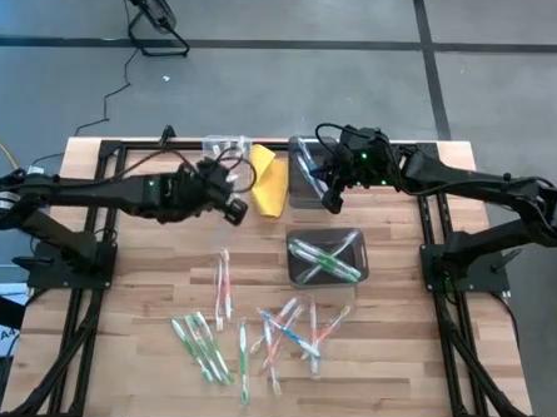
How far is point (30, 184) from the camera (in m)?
0.653
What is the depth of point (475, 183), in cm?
70.9
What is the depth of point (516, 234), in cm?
75.3
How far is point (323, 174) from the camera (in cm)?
90.9
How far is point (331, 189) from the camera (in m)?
0.855
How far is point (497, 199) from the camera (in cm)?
70.0
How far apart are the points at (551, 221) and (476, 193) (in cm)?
12.5
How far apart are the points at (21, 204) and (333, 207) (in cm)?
58.6
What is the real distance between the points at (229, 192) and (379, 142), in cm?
32.3
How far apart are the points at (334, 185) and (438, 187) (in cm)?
21.3
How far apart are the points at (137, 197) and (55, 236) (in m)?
0.243
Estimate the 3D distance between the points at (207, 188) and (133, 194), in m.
0.129
